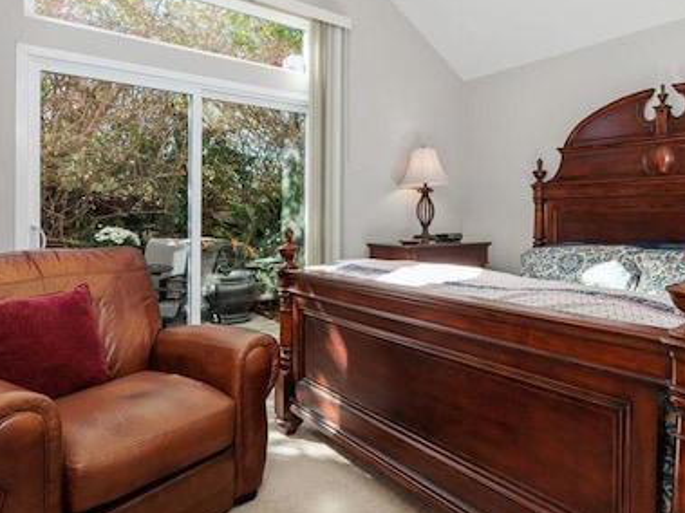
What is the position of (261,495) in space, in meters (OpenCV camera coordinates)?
(-0.31, 0.95, 2.24)

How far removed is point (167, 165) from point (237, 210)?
556 mm

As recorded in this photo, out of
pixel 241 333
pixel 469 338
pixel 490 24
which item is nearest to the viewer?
pixel 469 338

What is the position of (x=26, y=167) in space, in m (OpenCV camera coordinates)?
(-1.65, -0.49, 2.96)

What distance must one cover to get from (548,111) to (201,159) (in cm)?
262

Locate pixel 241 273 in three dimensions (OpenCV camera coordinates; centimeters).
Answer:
(-68, 11, 379)

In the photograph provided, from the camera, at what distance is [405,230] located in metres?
4.38

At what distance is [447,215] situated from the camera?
4.62 m

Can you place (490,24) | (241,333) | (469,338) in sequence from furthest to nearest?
(490,24) → (241,333) → (469,338)

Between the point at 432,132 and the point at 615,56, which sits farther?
the point at 432,132

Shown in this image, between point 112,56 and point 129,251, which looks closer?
point 129,251

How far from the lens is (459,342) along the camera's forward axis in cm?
178

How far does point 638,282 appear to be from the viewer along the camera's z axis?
9.19 ft

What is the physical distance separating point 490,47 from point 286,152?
1.90 meters

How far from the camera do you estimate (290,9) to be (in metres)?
3.52

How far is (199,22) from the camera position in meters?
3.46

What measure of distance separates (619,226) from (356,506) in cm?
254

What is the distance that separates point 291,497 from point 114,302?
110 centimetres

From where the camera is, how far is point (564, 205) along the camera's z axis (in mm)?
3774

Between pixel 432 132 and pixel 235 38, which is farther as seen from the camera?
pixel 432 132

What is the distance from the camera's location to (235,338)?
2.18 m

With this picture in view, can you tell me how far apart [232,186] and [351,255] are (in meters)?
1.03

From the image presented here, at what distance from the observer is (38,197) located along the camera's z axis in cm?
303
